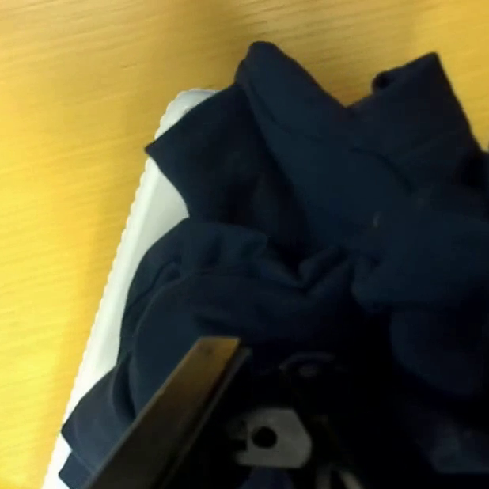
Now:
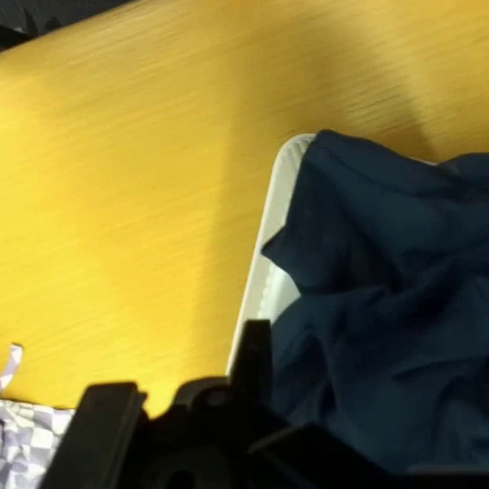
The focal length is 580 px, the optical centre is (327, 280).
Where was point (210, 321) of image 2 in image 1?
[100, 292]
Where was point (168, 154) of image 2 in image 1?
[68, 95]
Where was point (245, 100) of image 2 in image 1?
[162, 45]
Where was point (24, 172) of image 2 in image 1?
out of view
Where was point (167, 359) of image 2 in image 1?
[48, 331]
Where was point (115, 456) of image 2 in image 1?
on the gripper
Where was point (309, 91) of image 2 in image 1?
[235, 44]
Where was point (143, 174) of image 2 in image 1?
[37, 114]
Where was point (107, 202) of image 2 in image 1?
out of view
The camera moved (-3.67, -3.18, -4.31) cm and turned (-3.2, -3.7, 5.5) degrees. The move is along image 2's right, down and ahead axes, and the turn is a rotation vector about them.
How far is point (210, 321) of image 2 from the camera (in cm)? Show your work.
Match in image 1: (100, 292)
Lens distortion: small
With the camera's turn undone = (100, 292) rotated by (3.2, 3.7, -5.5) degrees = (143, 279)
Parallax in x = 143 − 210 = -67 px
Pixels from centre = 143 − 327 = -184 px
Depth = (focal length × move right − pixels from centre × move ahead) ÷ parallax = (580 × (-3.67) − (-184) × (-4.31)) ÷ (-67) = (-2128.6 − 793.04) ÷ (-67) = -2921.64 ÷ (-67) = 43.6 cm
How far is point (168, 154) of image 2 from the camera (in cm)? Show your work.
Match in image 1: (68, 95)
Lens distortion: small
With the camera's turn undone = (68, 95) rotated by (3.2, 3.7, -5.5) degrees = (90, 88)
Parallax in x = 90 − 168 = -78 px
Pixels from centre = 90 − 327 = -237 px
Depth = (focal length × move right − pixels from centre × move ahead) ÷ parallax = (580 × (-3.67) − (-237) × (-4.31)) ÷ (-78) = (-2128.6 − 1021.47) ÷ (-78) = -3150.07 ÷ (-78) = 40.4 cm
